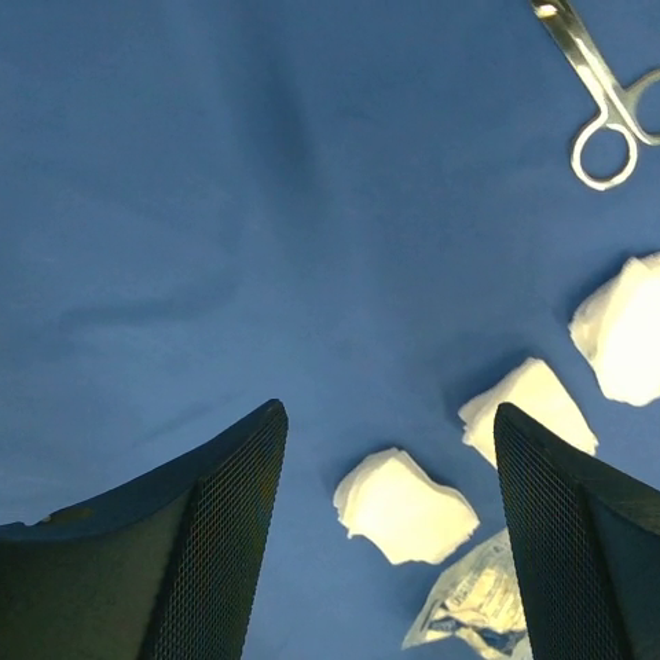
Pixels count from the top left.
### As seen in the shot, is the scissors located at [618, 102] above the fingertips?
yes

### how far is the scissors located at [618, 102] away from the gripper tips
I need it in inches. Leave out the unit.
6.2

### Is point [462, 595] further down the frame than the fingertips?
yes

